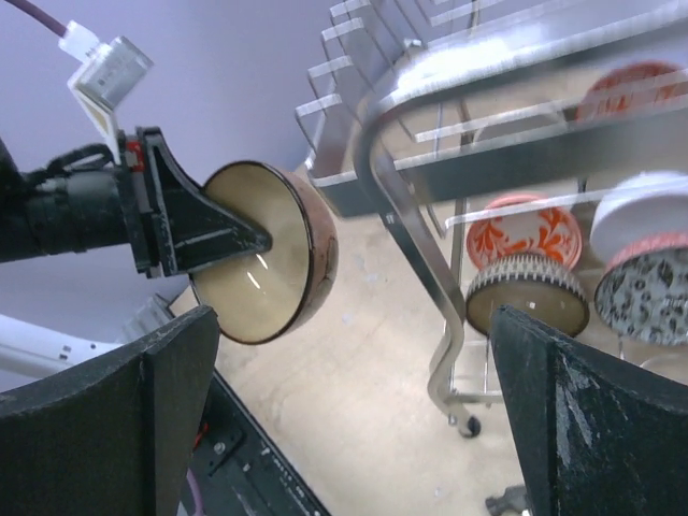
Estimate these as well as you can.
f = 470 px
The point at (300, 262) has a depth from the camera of 36.4 centimeters.
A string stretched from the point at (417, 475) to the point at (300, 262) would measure 28.0 centimeters.
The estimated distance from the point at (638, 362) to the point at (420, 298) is 25.4 centimeters.
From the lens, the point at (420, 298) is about 60.6 centimeters away.
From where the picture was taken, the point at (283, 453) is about 57.9 centimeters away.
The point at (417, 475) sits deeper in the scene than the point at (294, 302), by 12.9 centimeters.
